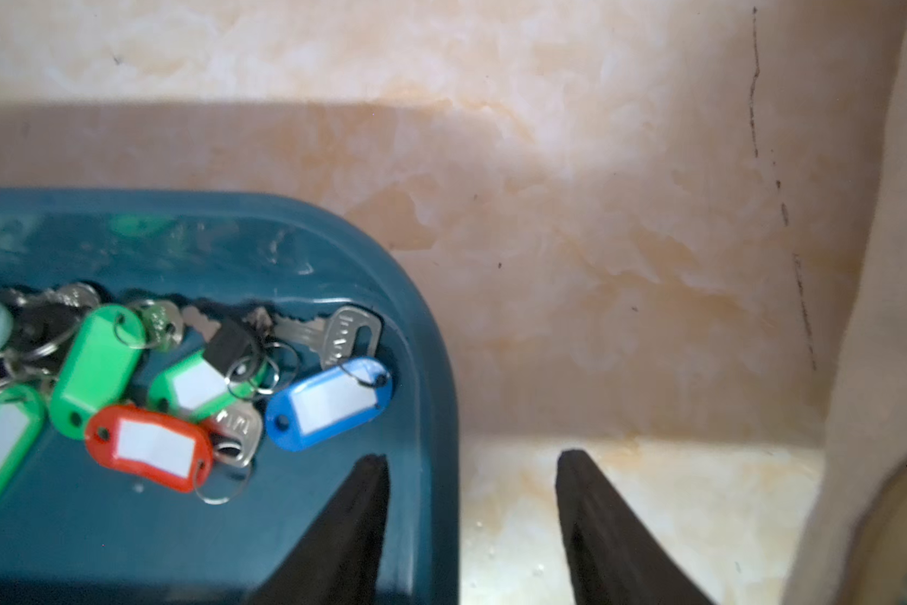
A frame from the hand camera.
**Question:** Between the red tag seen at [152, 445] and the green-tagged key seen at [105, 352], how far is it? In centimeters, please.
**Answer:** approximately 3.6 centimeters

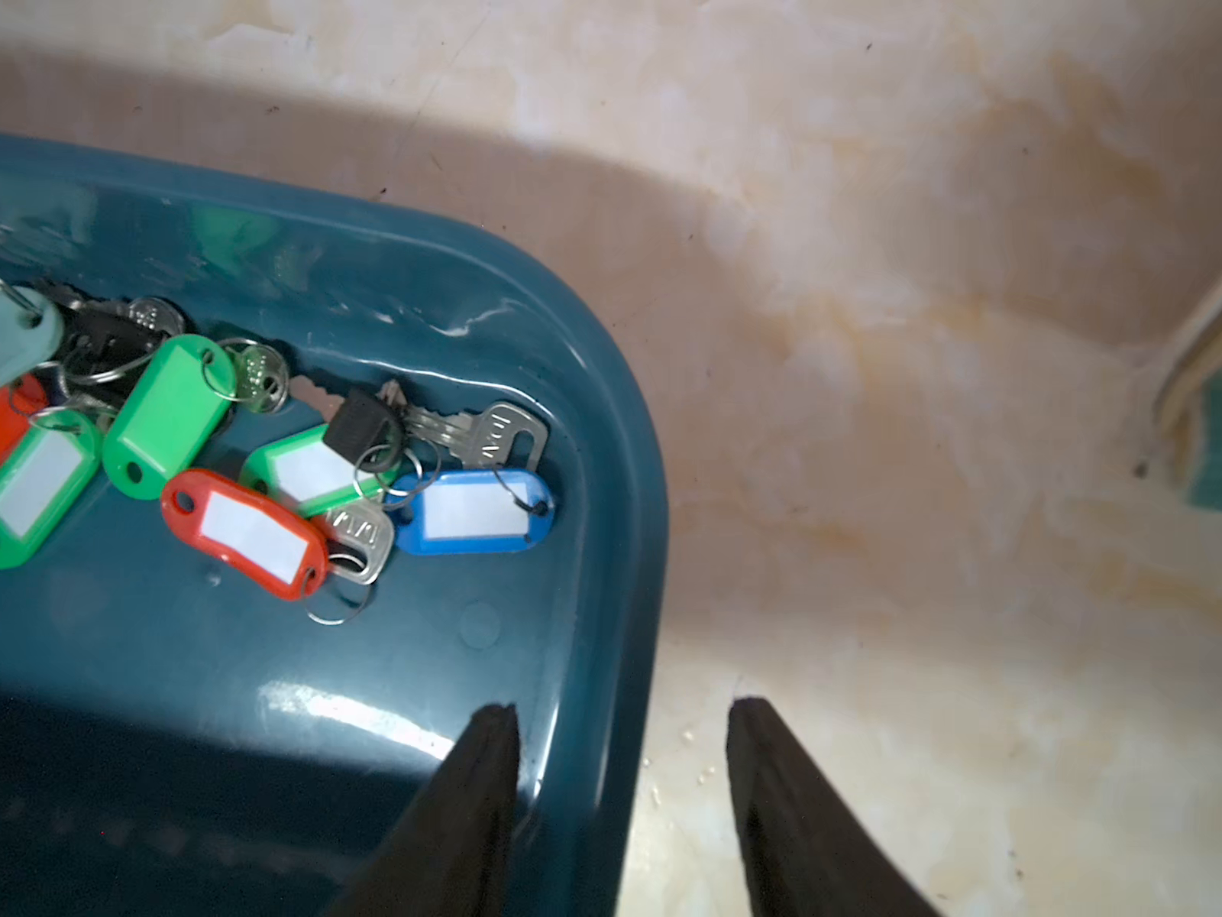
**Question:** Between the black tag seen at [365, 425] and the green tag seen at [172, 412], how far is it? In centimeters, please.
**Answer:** approximately 5.6 centimeters

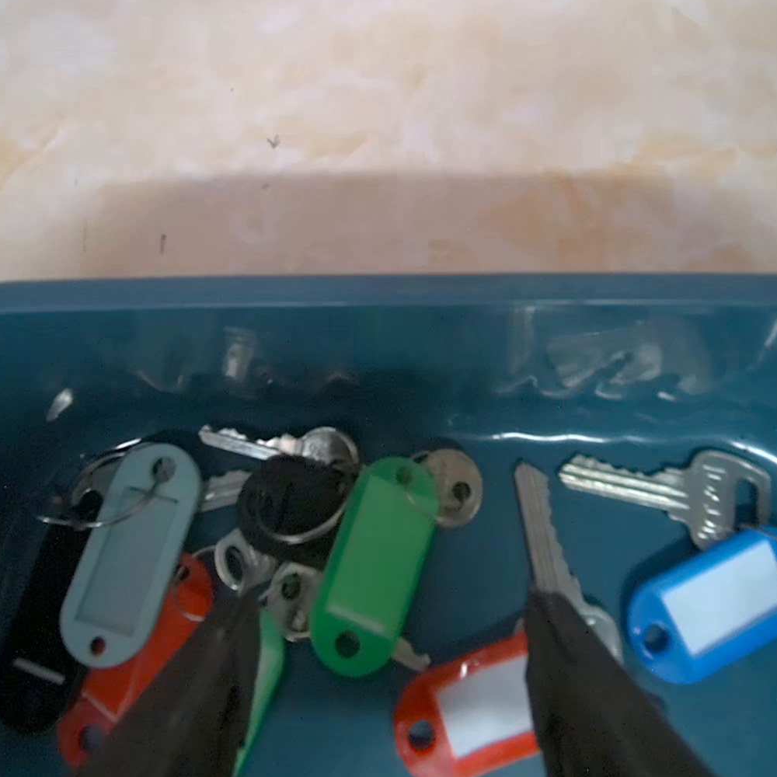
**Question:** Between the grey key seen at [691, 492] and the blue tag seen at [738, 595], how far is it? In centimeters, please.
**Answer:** approximately 2.4 centimeters

